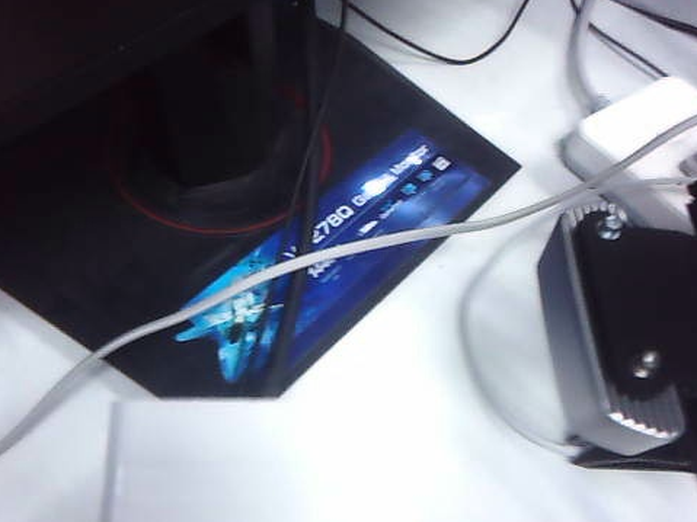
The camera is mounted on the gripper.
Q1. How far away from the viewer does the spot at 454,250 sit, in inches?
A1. Somewhere near 14.3 in.

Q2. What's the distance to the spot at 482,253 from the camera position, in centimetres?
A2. That's 36.4 cm.

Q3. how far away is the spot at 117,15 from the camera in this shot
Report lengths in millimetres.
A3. Roughly 203 mm from the viewpoint.

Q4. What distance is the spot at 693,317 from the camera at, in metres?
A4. 0.205 m.

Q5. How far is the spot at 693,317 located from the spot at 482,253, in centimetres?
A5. Best guess: 16.3 cm.

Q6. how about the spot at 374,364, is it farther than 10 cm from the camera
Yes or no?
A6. yes

